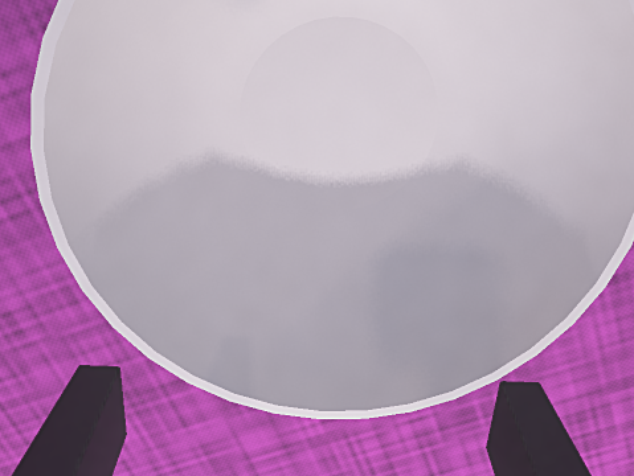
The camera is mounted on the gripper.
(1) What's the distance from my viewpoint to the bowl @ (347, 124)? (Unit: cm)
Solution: 20.5
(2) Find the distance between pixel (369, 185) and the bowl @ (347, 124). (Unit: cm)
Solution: 2.2
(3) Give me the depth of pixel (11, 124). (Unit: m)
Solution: 0.207
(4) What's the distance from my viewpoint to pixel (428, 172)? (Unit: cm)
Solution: 21.2
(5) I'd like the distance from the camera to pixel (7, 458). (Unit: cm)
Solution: 26.7
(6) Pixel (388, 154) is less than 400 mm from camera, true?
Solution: Yep
